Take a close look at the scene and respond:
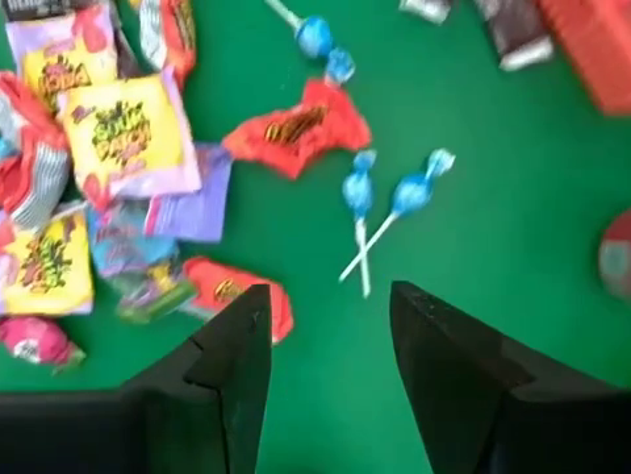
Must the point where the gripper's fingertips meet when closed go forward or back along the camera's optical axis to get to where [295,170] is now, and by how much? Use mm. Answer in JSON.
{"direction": "forward", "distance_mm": 149}

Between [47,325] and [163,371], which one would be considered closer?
[163,371]

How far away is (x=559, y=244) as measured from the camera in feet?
0.903

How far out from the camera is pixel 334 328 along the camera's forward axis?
28.0 centimetres

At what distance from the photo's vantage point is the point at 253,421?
0.081 meters

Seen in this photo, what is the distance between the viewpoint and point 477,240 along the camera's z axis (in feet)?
0.907

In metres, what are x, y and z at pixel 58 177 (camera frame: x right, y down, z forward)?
(-0.163, -0.038, 0.260)

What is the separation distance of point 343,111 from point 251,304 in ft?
0.623

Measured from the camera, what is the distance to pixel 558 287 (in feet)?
0.906

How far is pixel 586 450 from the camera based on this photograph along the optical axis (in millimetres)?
47

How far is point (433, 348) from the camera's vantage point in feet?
0.267

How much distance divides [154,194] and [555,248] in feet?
0.817

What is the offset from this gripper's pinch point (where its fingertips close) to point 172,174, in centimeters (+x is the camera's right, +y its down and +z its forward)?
(-8.8, -5.6, 14.1)

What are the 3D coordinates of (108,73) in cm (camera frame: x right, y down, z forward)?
(-13.3, -10.5, 26.4)

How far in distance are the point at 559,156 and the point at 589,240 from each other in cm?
5.5

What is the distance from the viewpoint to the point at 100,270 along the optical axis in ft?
0.872

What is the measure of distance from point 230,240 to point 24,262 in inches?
5.57

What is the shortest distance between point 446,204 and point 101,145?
0.711 feet

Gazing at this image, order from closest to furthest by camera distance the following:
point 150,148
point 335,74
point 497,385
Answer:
point 497,385 → point 150,148 → point 335,74

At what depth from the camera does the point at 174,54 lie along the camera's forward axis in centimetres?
25.8

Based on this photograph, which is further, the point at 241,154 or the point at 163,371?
the point at 241,154

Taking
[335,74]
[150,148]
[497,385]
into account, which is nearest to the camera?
[497,385]

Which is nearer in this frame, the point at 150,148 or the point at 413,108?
the point at 150,148

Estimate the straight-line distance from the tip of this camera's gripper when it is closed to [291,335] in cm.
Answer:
17.8

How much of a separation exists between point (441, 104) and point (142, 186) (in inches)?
7.53

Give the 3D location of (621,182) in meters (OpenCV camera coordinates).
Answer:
(0.187, -0.033, 0.273)

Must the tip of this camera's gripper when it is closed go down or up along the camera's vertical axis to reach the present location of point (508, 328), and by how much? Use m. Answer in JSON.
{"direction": "down", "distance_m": 0.039}
